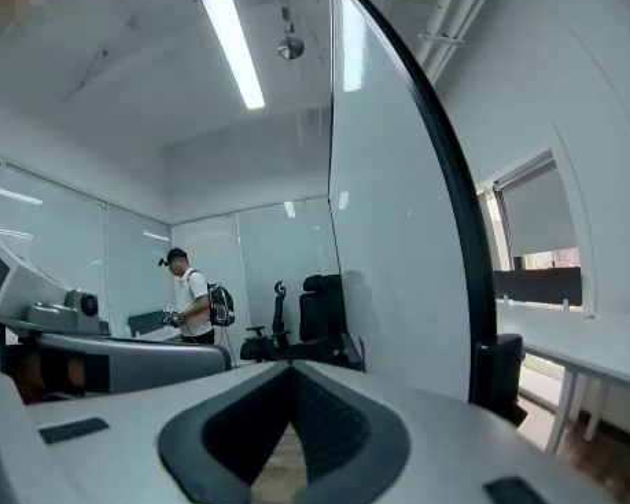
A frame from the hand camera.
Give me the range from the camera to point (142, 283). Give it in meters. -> 2.111 meters
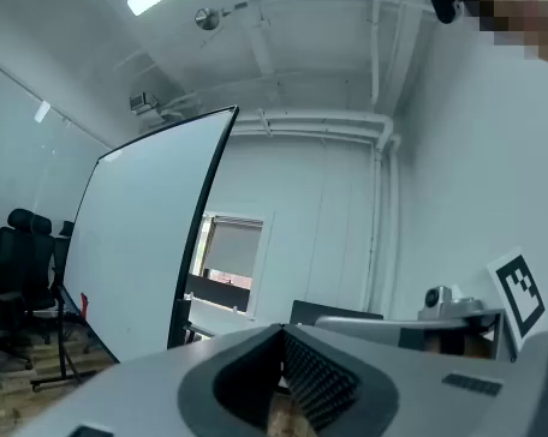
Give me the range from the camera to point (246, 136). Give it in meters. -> 2.362 meters
